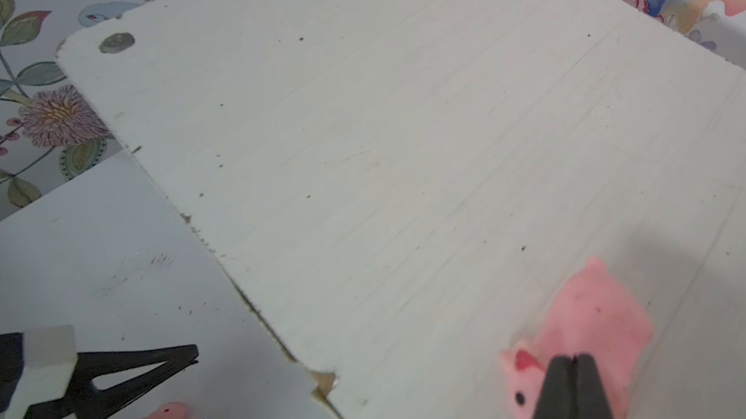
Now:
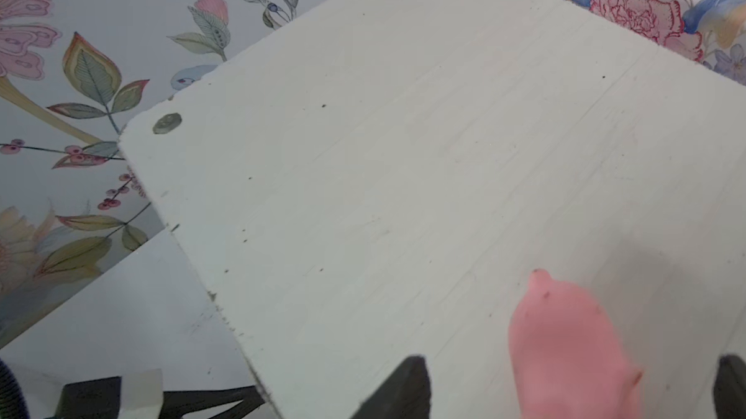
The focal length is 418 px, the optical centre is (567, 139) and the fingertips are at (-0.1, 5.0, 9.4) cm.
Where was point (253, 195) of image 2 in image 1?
[225, 121]
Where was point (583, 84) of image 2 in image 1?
[569, 40]
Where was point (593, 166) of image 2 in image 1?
[580, 114]
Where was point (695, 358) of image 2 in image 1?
[672, 280]
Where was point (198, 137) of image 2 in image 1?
[155, 60]
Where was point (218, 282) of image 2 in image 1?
[193, 205]
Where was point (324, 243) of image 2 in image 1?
[309, 171]
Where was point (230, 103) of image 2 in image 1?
[189, 29]
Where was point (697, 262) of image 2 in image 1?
[675, 201]
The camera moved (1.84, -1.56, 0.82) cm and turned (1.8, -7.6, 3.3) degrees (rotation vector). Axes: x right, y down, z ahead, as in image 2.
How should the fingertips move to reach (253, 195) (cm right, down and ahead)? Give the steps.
In image 1: (225, 121)
Lens distortion: small
Corrected for the turn = (225, 121) rotated by (-1.8, 7.6, -3.3) degrees = (309, 152)
Parallax in x = 309 - 253 = 56 px
Pixels from centre = 309 - 567 = -258 px
Depth = (focal length * move right - pixels from centre * move ahead) / parallax = (418 * 1.84 - (-258) * 0.82) / 56 = (769.12 - (-211.56)) / 56 = 980.68 / 56 = 17.5 cm
Right of the camera ~ -13.2 cm
Down from the camera ~ 2.2 cm
From the fingertips = (right, down, depth) - fingertips = (-13.2, 2.2, 17.5) - (-0.1, 5.0, 9.4) = (-13.1, -2.8, 8.1) cm
Would the fingertips close on that exact spot? no
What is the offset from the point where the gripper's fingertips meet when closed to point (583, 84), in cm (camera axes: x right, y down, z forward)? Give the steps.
In image 1: (569, 40)
Lens distortion: small
Corrected for the turn = (569, 40) rotated by (-1.8, 7.6, -3.3) degrees = (619, 51)
Parallax in x = 619 - 583 = 36 px
Pixels from centre = 619 - 567 = 52 px
Depth = (focal length * move right - pixels from centre * move ahead) / parallax = (418 * 1.84 - 52 * 0.82) / 36 = (769.12 - 42.64) / 36 = 726.48 / 36 = 20.2 cm
Right of the camera ~ 0.8 cm
Down from the camera ~ -2.5 cm
From the fingertips = (right, down, depth) - fingertips = (0.8, -2.5, 20.2) - (-0.1, 5.0, 9.4) = (0.9, -7.5, 10.8) cm
Would the fingertips close on that exact spot? no
